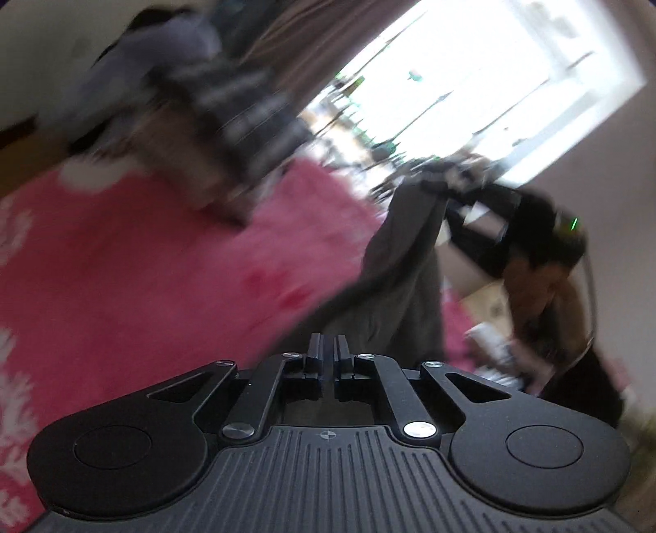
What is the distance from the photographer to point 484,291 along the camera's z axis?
1.81 m

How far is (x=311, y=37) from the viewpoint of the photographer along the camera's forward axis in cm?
116.5

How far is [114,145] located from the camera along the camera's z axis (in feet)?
1.19

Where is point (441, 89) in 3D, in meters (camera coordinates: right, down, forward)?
(1.088, -1.841, 2.610)

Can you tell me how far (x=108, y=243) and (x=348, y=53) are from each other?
1.42m

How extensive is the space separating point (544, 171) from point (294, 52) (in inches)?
62.89

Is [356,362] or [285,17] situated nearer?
[356,362]

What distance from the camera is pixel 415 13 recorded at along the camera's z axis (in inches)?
84.73

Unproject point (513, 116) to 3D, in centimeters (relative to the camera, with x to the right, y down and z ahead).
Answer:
(185.3, -160.8, 250.8)

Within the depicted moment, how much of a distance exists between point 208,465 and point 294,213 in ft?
1.94

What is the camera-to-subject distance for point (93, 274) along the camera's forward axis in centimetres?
27.0

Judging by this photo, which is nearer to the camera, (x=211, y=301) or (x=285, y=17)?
(x=211, y=301)

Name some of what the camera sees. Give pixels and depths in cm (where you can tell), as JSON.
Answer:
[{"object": "pink bedspread", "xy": [164, 279], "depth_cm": 33.8}, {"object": "grey sweatshirt", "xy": [410, 254]}, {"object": "person", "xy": [545, 279]}, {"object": "bright window", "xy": [472, 74]}]

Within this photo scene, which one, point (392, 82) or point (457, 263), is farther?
point (392, 82)

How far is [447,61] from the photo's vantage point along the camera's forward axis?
95.40 inches

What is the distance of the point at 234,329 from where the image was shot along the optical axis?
1.242 feet

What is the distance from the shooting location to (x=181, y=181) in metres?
0.36

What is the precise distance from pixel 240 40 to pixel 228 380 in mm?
1586
